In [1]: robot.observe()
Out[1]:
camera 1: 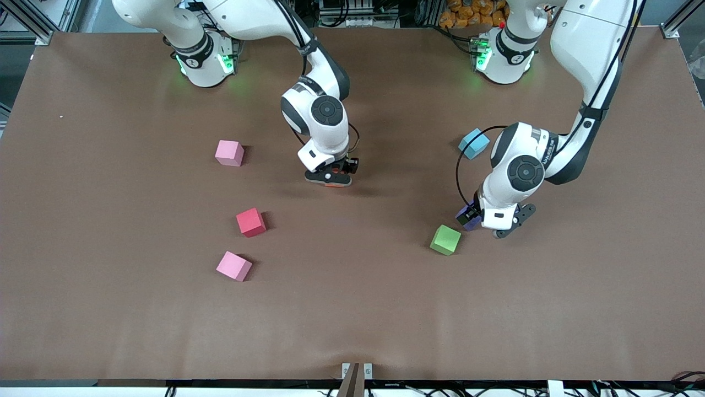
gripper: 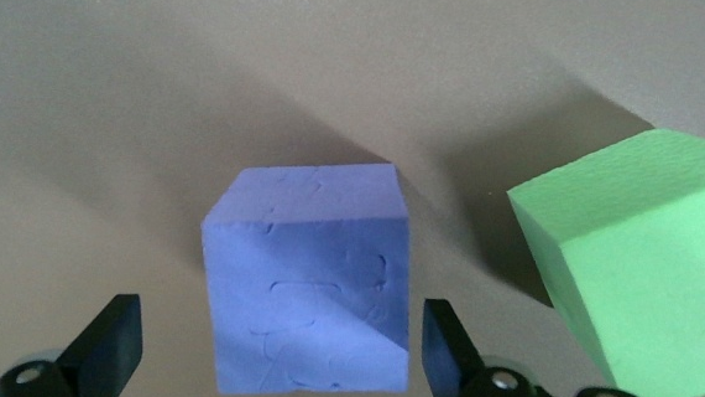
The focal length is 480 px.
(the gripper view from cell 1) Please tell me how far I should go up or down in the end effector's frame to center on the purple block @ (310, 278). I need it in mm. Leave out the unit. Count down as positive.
-23

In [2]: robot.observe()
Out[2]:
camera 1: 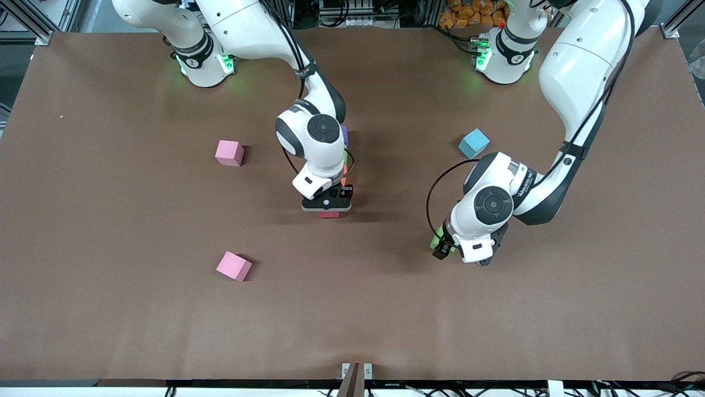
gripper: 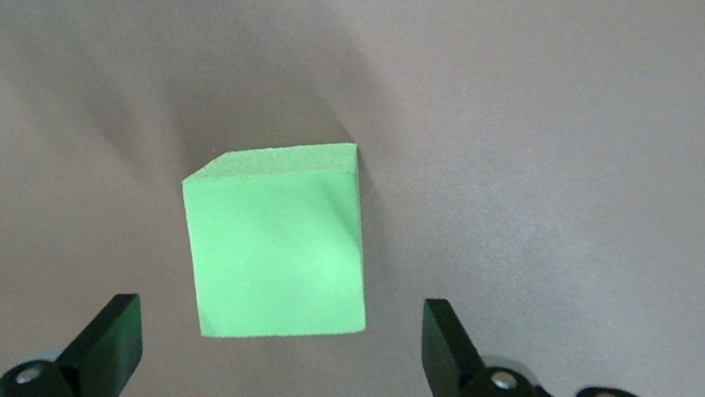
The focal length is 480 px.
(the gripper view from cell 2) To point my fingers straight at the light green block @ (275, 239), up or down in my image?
up

